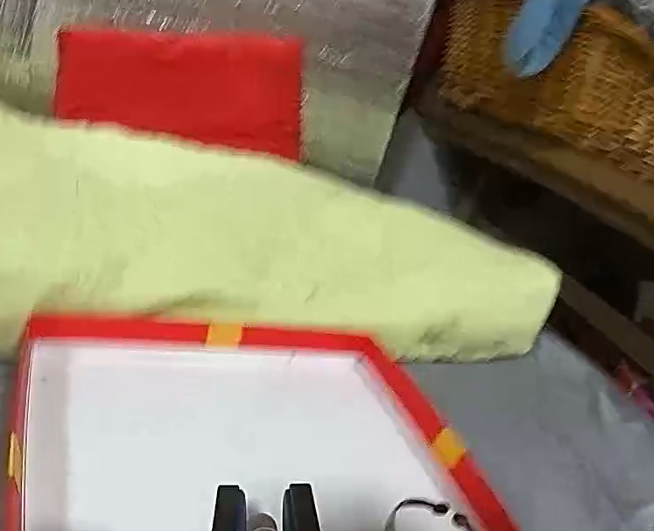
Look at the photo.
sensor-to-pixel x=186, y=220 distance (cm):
39
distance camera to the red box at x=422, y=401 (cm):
37
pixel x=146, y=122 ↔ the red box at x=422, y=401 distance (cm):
62
